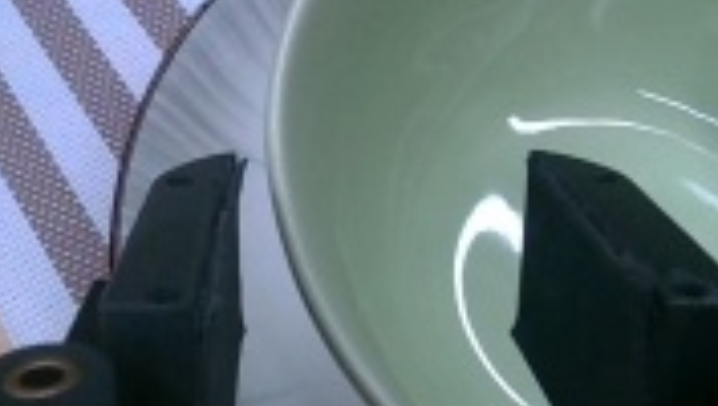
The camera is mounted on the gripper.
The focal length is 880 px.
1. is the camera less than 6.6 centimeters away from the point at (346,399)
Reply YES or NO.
NO
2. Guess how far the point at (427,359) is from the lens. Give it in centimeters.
16.0 centimeters
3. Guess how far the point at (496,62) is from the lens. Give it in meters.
0.169 meters
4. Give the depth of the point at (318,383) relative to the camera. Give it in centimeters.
16.5 centimeters
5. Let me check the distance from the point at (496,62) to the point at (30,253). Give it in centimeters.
10.3 centimeters
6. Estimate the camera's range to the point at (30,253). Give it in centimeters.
18.1 centimeters
